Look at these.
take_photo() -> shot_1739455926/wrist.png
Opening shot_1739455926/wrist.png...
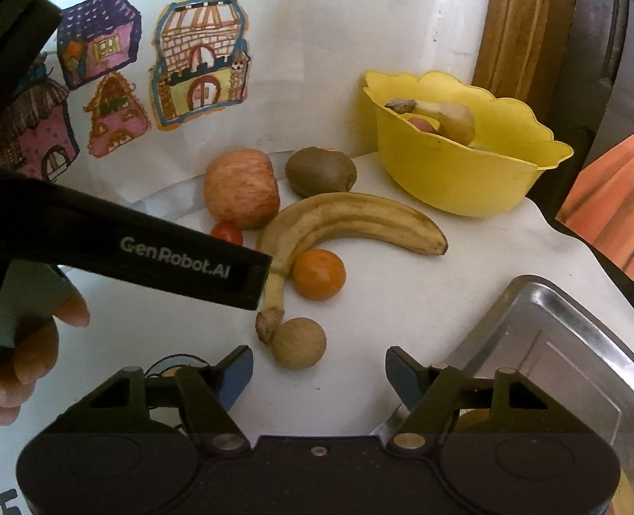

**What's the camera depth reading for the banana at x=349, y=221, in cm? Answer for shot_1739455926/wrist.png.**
23.3

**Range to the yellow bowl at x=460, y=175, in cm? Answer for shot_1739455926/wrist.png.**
22.5

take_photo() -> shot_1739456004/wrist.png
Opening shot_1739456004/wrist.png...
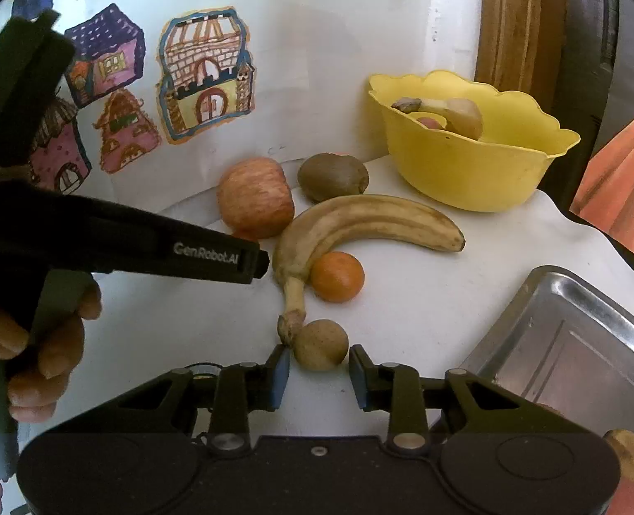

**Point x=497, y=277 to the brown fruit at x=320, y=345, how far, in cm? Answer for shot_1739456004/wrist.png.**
15.8

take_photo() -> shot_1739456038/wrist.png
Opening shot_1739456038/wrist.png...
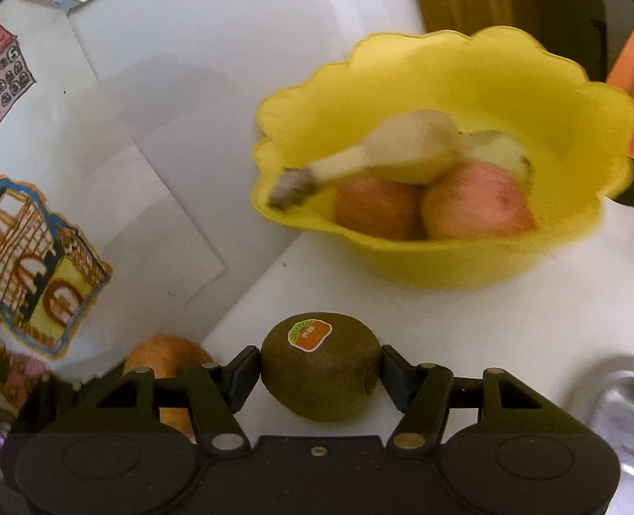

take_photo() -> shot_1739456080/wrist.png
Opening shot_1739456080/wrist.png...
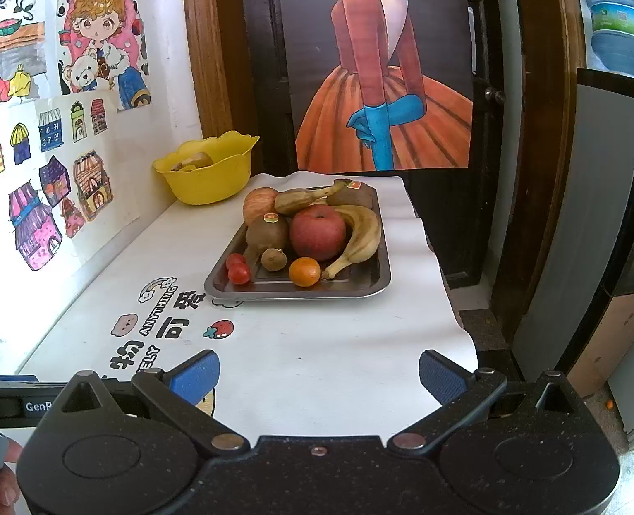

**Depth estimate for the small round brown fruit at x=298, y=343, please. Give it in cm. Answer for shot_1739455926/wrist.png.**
15.4

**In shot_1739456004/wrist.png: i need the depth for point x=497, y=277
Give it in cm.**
21.6

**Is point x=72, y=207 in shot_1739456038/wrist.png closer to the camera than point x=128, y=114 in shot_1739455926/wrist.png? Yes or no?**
Yes.

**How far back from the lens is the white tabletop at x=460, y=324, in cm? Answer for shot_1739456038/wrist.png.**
16.0

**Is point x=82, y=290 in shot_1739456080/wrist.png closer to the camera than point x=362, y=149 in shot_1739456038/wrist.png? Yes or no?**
No.

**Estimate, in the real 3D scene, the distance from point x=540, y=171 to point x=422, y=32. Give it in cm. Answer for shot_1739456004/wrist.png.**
25.2

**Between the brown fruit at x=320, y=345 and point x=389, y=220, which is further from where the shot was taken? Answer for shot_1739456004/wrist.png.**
point x=389, y=220

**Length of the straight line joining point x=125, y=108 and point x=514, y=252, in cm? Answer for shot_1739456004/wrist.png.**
33.5

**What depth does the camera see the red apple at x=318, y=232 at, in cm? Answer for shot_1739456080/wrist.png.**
35.3

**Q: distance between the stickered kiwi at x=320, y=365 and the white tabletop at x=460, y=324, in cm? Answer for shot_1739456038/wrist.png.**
9.3

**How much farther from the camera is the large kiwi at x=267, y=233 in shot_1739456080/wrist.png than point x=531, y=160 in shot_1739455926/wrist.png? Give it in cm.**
11.4

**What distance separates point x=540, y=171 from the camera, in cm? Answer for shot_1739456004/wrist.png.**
20.7

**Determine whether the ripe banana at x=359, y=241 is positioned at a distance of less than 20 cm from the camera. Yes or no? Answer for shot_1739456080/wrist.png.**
No.

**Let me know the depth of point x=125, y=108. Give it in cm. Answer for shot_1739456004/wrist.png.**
16.9

